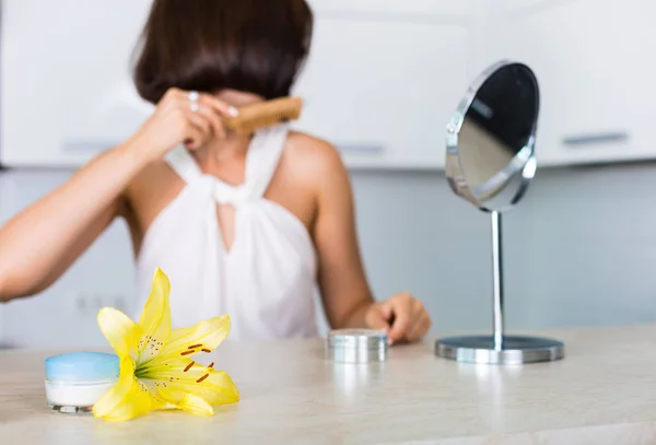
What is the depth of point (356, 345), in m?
1.047
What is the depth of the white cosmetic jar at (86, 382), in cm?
72.9
